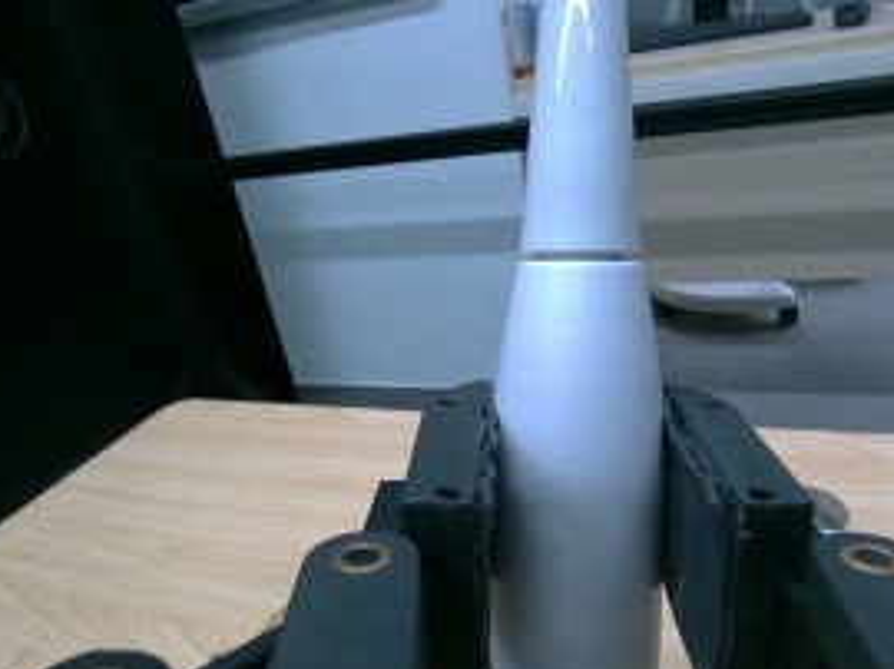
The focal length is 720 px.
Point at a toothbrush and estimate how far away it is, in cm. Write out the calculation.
Position in the image: (574, 481)
Edge pixels: (494, 396), (660, 399)
Size in pixels = sqrt((660 - 494)^2 + (399 - 396)^2) = 166 px
Real size: about 2.2 cm
Depth = focal length * real size / size in pixels = 720 * 2.2 / 166 = 9.5 cm
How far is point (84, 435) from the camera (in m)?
1.494
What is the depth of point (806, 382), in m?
1.550
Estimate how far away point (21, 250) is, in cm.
134.0
